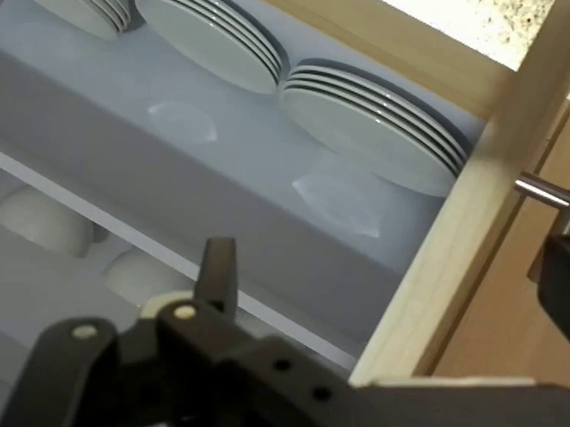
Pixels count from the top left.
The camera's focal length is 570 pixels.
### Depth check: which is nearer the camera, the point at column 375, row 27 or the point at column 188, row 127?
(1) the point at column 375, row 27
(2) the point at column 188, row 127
(1)

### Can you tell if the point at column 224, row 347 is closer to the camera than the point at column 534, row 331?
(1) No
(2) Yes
(2)

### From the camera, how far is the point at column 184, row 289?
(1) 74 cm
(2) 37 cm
(1)

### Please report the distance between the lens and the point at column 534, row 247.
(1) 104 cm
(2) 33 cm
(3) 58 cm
(3)

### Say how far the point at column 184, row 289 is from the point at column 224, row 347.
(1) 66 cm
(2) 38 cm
(1)

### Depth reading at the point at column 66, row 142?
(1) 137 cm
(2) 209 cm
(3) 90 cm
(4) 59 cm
(3)

